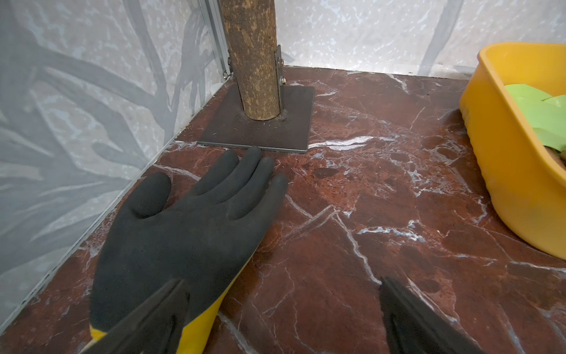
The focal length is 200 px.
- how far the surface at 206,258 from the surface at 216,270
- Estimated: 1.1 centimeters.
- Give the depth of the surface at 347,312 relative to the camera.
- Roughly 14.3 centimeters.
- How much distance separates the camera from the surface at 133,111?
- About 28.3 centimeters from the camera.
- The surface at 187,54 nearer to the lens than the surface at 206,258?
- no
- What is the distance between the camera and the surface at 216,270?
- About 13.1 centimeters from the camera.
- So how far away from us is the surface at 155,55 in this picture?
- The surface at 155,55 sits about 30.0 centimeters away.
- Not the pixel distance, the real one: how far is the surface at 418,26 from the surface at 155,55?
- Around 41.7 centimeters.
